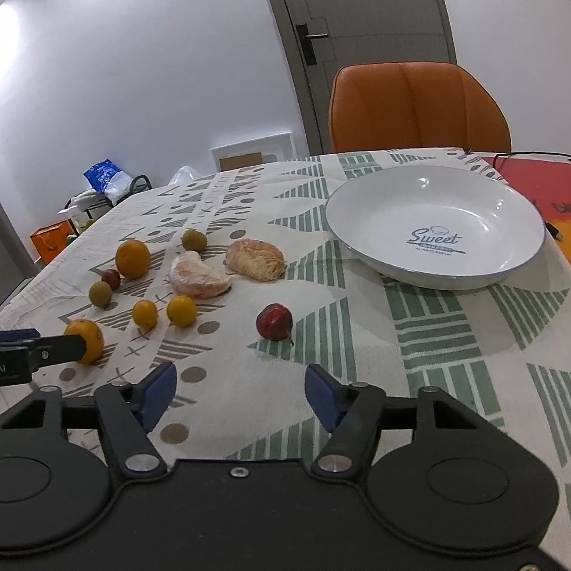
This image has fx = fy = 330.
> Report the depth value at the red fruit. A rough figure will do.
0.22 m.
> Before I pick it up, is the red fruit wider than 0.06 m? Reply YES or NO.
NO.
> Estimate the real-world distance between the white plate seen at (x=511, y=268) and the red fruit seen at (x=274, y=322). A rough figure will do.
0.17 m.
